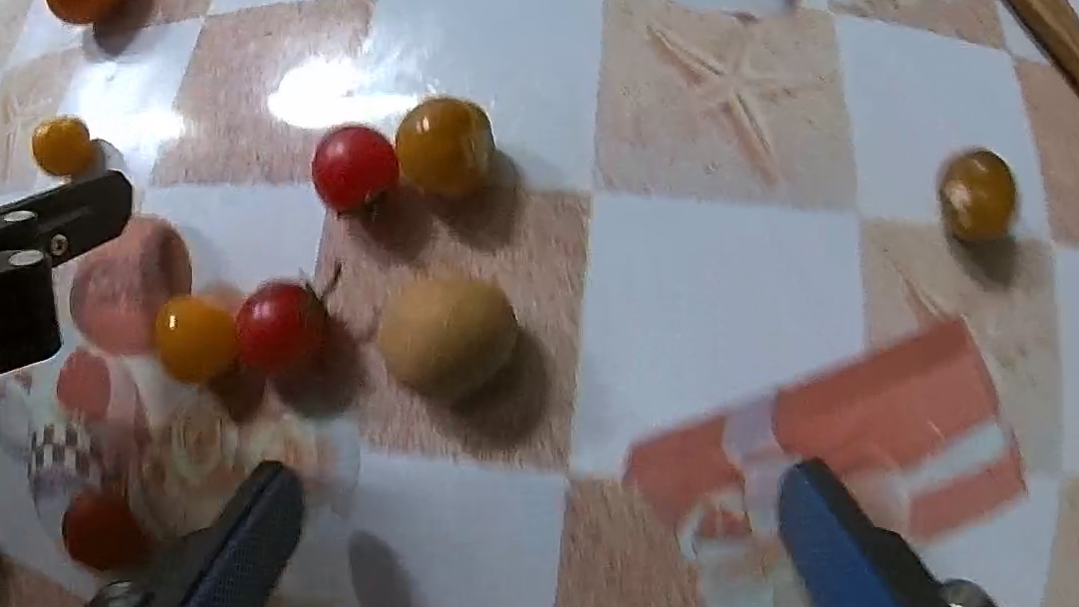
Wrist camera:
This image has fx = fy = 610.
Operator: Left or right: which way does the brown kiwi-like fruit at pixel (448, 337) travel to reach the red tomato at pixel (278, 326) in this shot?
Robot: left
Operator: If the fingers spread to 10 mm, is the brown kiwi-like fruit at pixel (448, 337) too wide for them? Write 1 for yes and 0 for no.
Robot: 1
